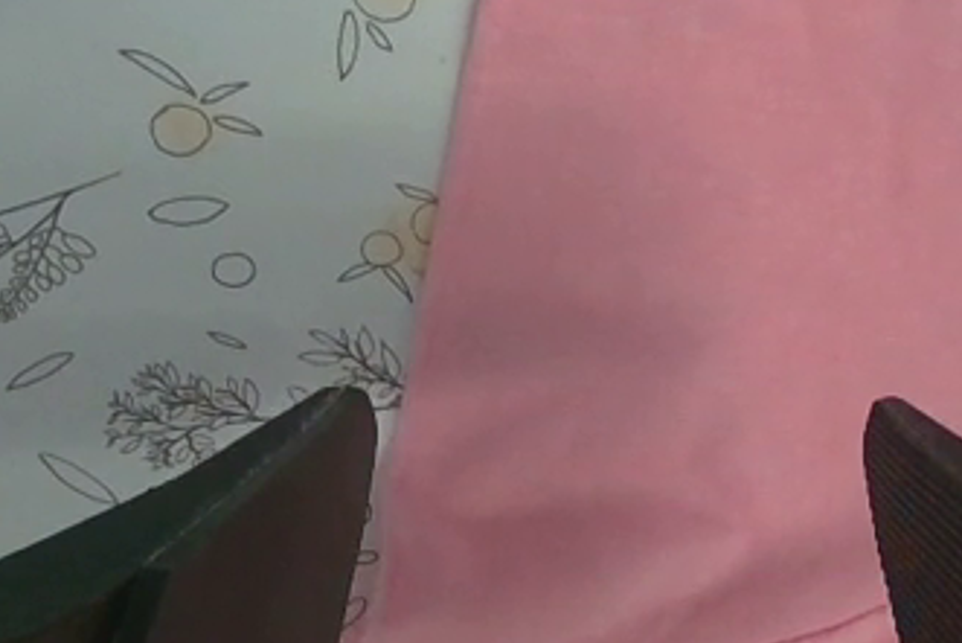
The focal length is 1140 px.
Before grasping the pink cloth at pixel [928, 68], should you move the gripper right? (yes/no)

yes

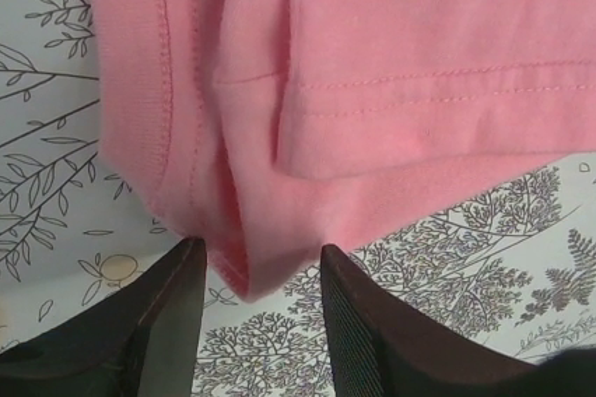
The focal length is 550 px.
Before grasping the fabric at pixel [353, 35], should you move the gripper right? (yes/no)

yes

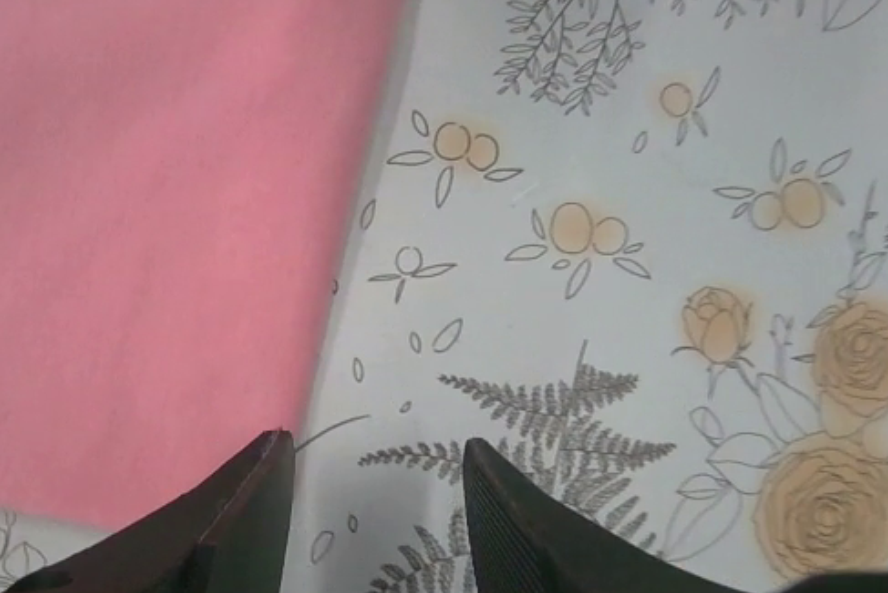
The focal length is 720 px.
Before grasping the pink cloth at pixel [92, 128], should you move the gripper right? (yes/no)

no

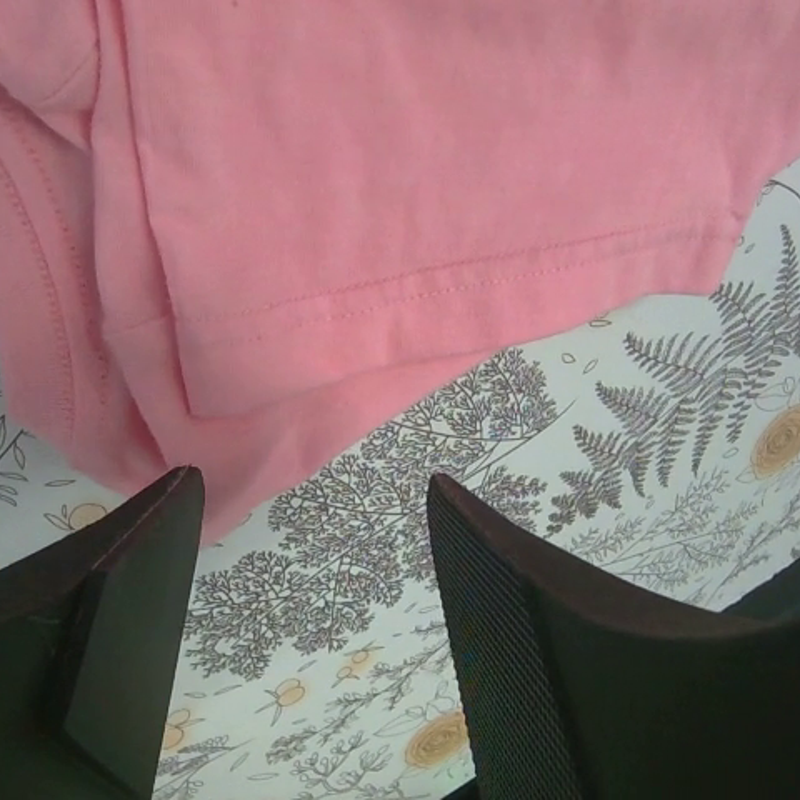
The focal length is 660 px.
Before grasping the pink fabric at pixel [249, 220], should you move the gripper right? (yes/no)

no

